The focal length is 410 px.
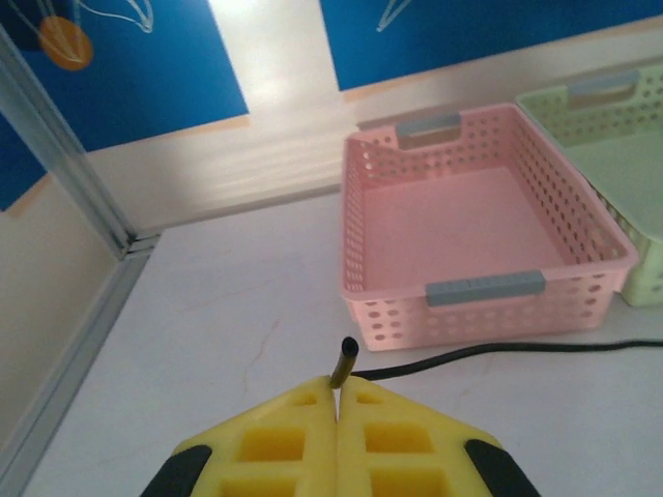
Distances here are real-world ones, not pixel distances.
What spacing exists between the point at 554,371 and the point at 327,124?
400mm

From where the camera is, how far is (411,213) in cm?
49.5

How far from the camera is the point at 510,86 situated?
1.708ft

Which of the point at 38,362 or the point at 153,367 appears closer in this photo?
the point at 153,367

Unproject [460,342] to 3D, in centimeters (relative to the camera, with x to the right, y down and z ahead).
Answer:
(10.8, 7.9, 34.2)

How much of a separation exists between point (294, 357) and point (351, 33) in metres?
0.377

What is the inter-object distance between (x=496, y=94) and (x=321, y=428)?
0.558 metres

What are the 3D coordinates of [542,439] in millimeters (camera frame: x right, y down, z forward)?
(143, 130, 274)

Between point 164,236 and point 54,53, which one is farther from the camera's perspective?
point 164,236

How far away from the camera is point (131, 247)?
0.640 meters

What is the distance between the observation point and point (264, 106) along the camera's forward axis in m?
0.538

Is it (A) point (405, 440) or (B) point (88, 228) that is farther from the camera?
(B) point (88, 228)

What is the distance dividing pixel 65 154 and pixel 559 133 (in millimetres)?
659

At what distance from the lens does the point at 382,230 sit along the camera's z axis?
0.483 metres

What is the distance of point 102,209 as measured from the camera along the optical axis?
612 millimetres

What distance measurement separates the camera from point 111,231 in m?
0.634

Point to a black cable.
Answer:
(498, 348)

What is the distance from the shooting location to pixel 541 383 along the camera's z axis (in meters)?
0.303
